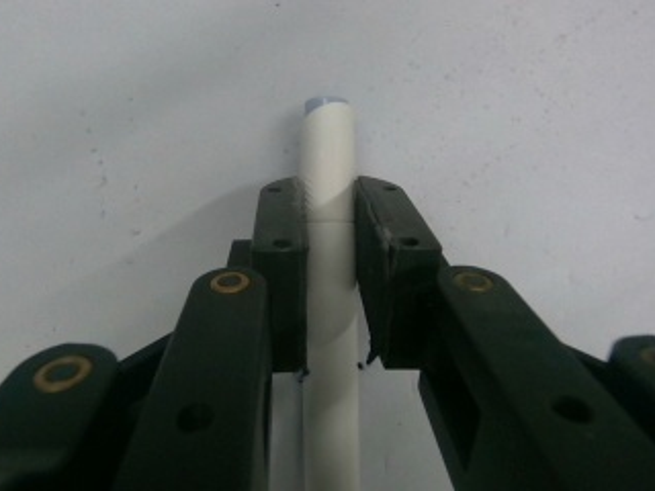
[INFO] camera range to the white marker at (328, 205) (centimeters): 9
[INFO] depth at the spot at (56, 160) (centimeters): 10
[INFO] depth at the spot at (170, 379) (centimeters): 6
[INFO] measured depth of the spot at (447, 109) (centimeters): 11
[INFO] measured depth of the spot at (482, 273) (centimeters): 8
